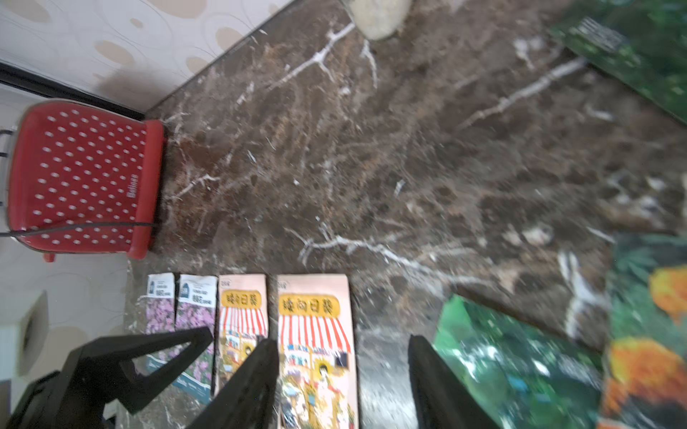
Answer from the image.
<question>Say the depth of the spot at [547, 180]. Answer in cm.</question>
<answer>17.1cm</answer>
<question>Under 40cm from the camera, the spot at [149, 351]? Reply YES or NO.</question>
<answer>YES</answer>
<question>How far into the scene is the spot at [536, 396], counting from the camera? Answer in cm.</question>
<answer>16.0cm</answer>
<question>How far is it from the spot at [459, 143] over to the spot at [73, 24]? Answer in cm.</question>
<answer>65.7cm</answer>
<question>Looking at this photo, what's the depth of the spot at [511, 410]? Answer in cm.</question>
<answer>16.6cm</answer>
